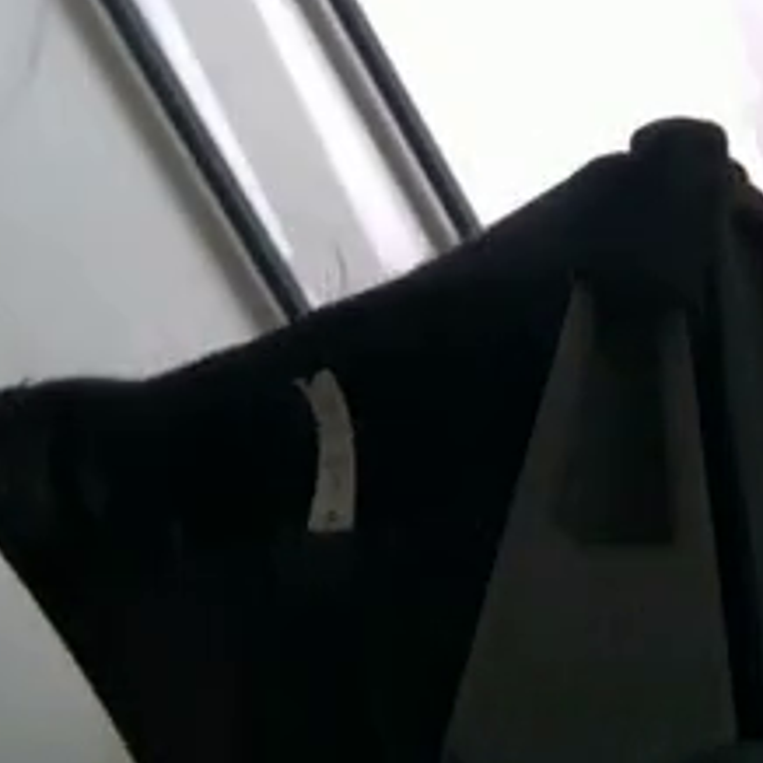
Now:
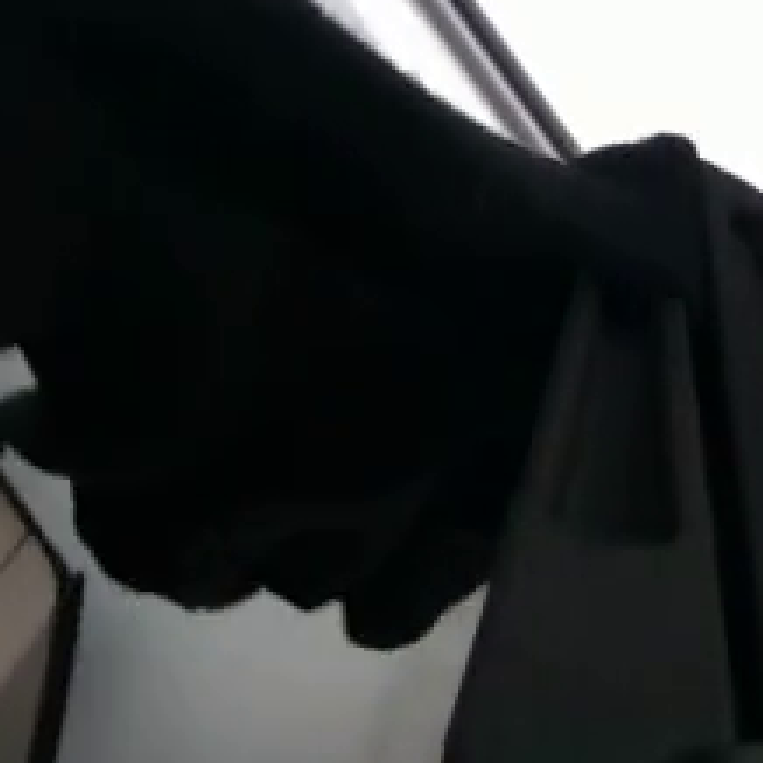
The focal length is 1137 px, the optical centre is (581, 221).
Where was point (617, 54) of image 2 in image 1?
[484, 30]
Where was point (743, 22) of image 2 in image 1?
[626, 13]
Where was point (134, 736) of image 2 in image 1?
out of view
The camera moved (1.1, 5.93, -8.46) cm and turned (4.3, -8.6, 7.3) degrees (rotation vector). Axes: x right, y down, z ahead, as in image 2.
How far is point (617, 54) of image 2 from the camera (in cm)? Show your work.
Same point in image 1: (484, 30)
Lens distortion: small
Without the rotation = (484, 30) rotated by (-4.3, 8.6, -7.3) degrees = (637, 120)
Shift in y = 120 - 54 = 66 px
Pixels from centre = 120 - 221 = -101 px
Depth = (focal length * move down - pixels from centre * move ahead) / shift = (1137 * 5.93 - (-101) * (-8.46)) / 66 = (6742.41 - 854.46) / 66 = 5887.95 / 66 = 89.2 cm
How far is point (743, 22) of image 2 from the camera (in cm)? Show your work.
Same point in image 1: (626, 13)
Lens distortion: small
Without the rotation = (626, 13) rotated by (-4.3, 8.6, -7.3) degrees = (776, 83)
Shift in y = 83 - 22 = 61 px
Pixels from centre = 83 - 221 = -138 px
Depth = (focal length * move down - pixels from centre * move ahead) / shift = (1137 * 5.93 - (-138) * (-8.46)) / 61 = (6742.41 - 1167.48) / 61 = 5574.93 / 61 = 91.4 cm
